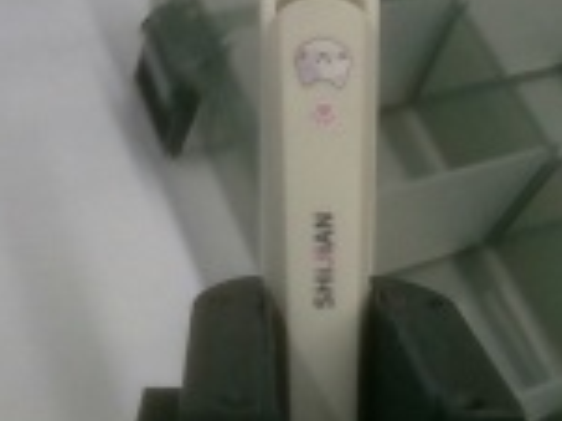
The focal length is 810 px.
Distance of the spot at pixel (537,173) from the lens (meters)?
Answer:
0.188 meters.
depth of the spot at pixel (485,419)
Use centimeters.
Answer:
6.9 centimeters.
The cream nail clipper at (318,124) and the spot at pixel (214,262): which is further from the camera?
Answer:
The spot at pixel (214,262).
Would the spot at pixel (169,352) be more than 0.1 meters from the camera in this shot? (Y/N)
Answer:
Y.
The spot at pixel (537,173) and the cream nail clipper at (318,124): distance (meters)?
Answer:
0.114 meters.
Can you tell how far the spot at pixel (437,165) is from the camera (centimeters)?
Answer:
22.9 centimeters.
